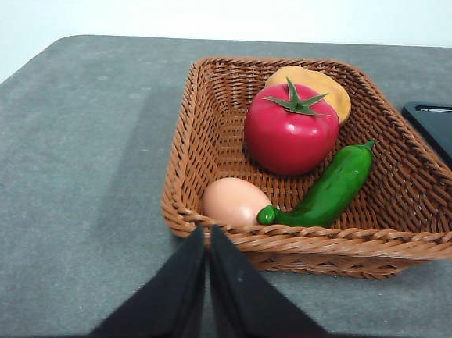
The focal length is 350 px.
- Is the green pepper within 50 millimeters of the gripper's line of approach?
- No.
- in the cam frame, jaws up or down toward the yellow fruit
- Should be up.
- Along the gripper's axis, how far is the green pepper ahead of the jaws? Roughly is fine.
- Something like 135 millimeters.
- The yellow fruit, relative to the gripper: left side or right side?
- Right, that's it.
